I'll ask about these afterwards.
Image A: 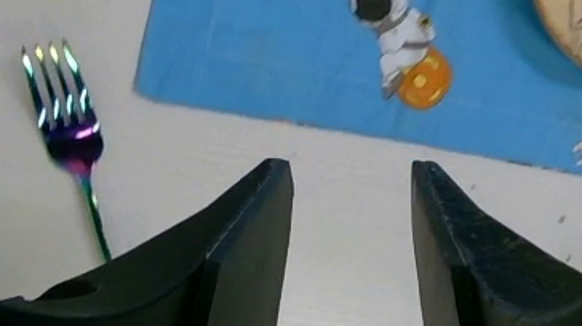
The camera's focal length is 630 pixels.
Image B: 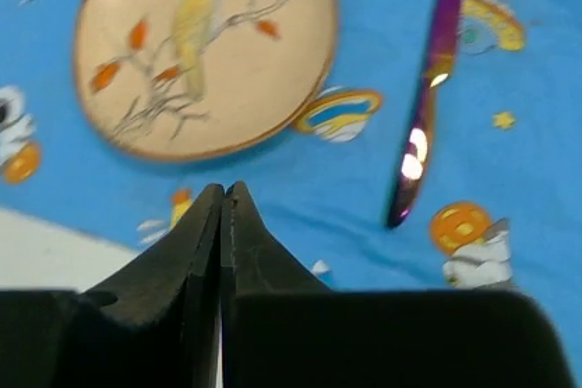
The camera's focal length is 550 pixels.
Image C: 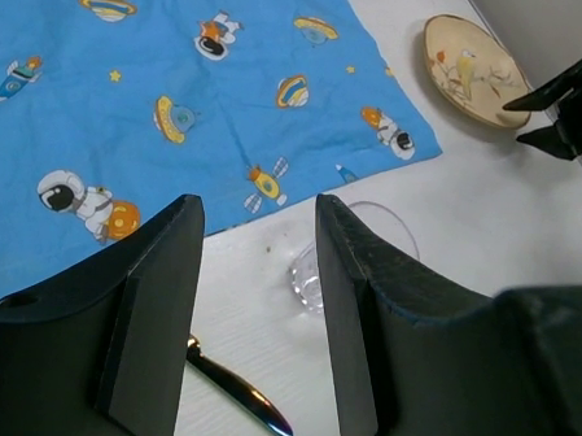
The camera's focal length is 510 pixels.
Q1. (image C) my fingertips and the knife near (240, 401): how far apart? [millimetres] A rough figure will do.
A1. 296

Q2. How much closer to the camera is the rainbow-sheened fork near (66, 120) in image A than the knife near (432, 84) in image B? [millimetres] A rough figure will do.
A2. 70

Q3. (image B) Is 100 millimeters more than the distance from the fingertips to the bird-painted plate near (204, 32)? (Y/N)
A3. N

